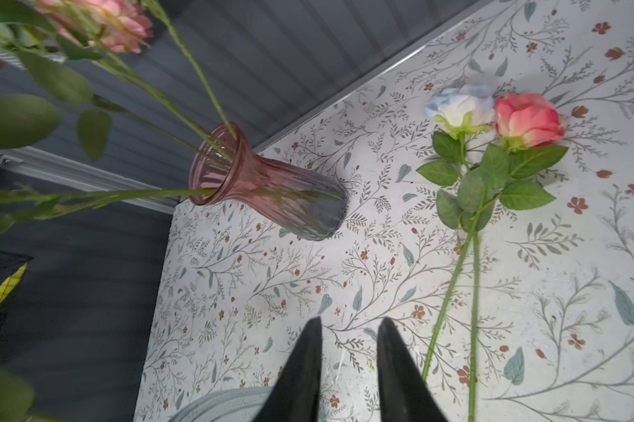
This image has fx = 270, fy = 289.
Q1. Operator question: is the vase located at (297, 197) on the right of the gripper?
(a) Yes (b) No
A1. (b) No

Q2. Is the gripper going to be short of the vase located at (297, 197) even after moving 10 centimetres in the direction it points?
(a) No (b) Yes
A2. (b) Yes

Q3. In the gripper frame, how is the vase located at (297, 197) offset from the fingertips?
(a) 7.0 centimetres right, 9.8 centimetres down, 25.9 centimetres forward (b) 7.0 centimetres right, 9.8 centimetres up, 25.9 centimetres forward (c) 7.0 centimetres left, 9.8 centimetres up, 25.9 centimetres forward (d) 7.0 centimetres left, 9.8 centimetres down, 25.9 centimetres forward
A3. (d) 7.0 centimetres left, 9.8 centimetres down, 25.9 centimetres forward

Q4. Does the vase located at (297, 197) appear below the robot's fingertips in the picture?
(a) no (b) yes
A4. (a) no

